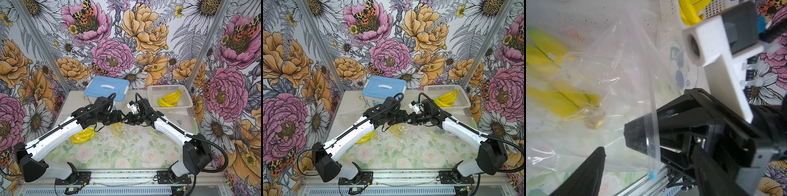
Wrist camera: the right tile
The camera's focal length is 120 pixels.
Robot, is the banana at (x=557, y=102) under 54 centimeters from your finger tips? Yes
